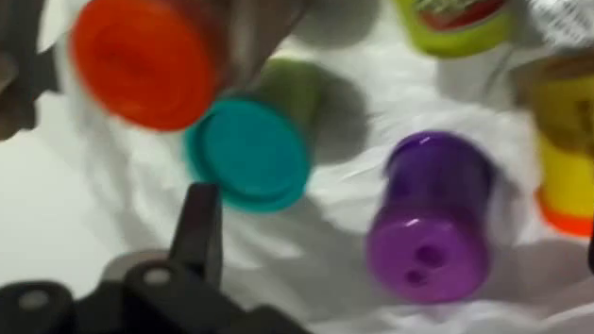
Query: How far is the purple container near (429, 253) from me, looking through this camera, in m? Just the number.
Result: 0.261
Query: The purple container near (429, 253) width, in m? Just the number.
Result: 0.040
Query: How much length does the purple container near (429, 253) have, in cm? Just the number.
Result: 7.0
